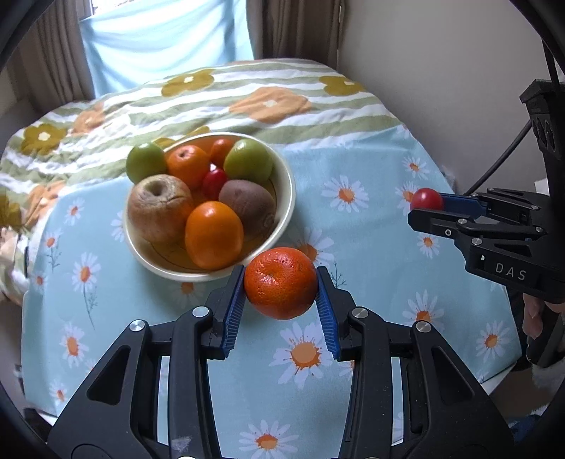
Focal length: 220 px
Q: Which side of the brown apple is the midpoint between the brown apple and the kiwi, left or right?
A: right
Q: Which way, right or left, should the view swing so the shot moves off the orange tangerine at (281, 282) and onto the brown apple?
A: left
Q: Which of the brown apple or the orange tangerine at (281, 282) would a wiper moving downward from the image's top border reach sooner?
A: the brown apple
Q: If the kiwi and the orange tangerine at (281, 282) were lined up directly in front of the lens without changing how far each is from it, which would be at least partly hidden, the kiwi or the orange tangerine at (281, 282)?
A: the kiwi
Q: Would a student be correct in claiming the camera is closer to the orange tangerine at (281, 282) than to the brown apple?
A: yes
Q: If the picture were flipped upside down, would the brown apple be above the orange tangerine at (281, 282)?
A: no
